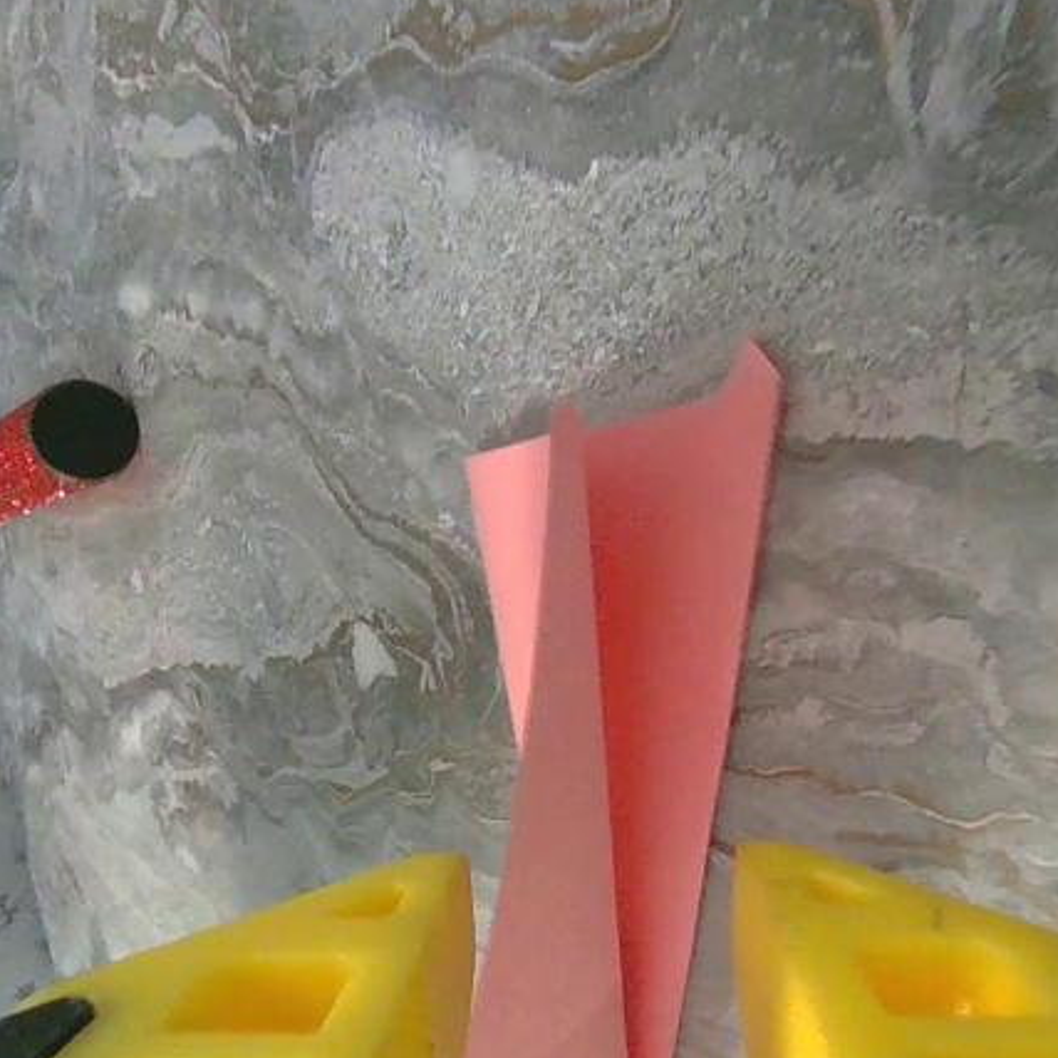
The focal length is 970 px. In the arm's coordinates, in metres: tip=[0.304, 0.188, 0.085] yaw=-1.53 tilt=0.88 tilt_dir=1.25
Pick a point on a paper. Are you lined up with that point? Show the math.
Paper: pixel (620, 529)
Spot straight below the gripper: (965, 715)
Gap right in the picture ~ -0.065 m
Gap up in the picture ~ 0.021 m
Picture right, in the arm's axes = (cos(yaw), sin(yaw)) = (cos(-1.53), sin(-1.53)) = (0.041, -0.999)
Picture up, in the arm's axes = (-sin(yaw), cos(yaw)) = (0.999, 0.041)
Move = gap right * picture right + gap up * picture up = -0.065 * (0.041, -0.999) + 0.021 * (0.999, 0.041) = (0.018, 0.066) m
New position = tip + move = (0.304, 0.188) + (0.018, 0.066) = (0.322, 0.254) m
Distance to move = sqrt(0.018**2 + 0.066**2) = 0.068 m
Lined up (within 0.02 m)? 0.068 >= 0.02, so no
